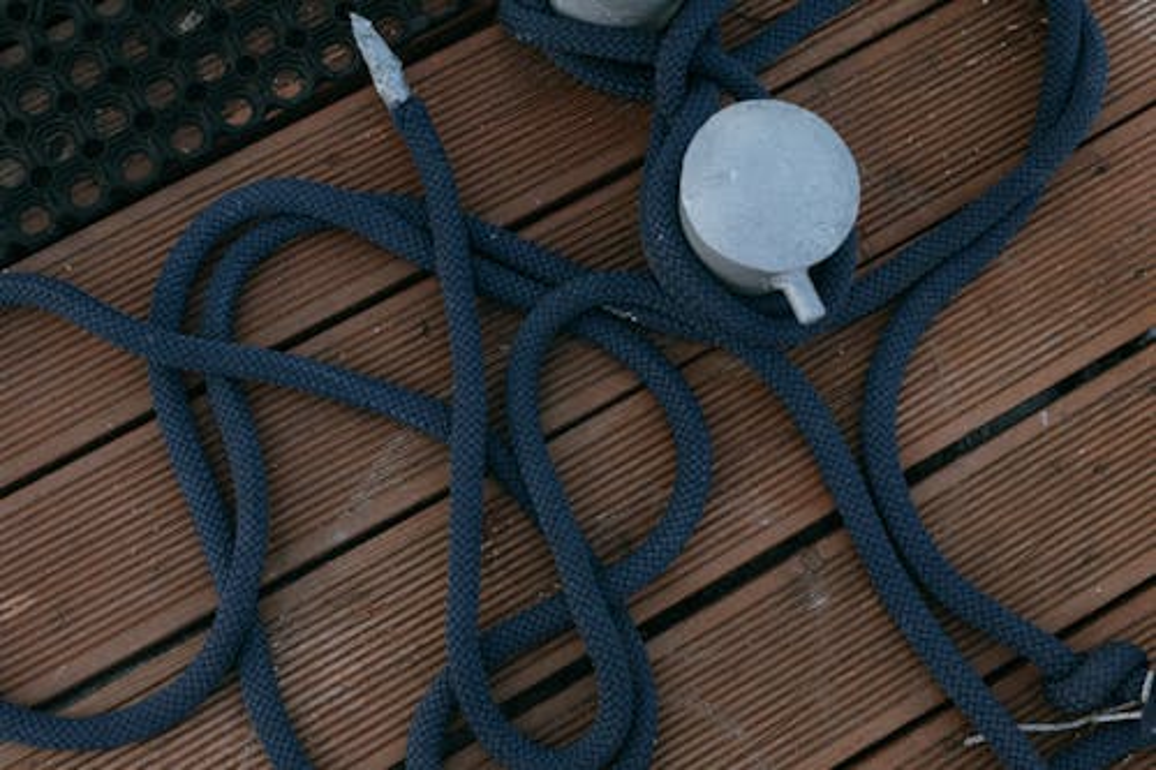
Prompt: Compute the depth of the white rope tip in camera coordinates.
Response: 140 centimetres

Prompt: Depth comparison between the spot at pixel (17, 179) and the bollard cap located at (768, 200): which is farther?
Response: The spot at pixel (17, 179)

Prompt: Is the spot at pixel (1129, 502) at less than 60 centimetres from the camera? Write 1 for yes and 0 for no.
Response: 0

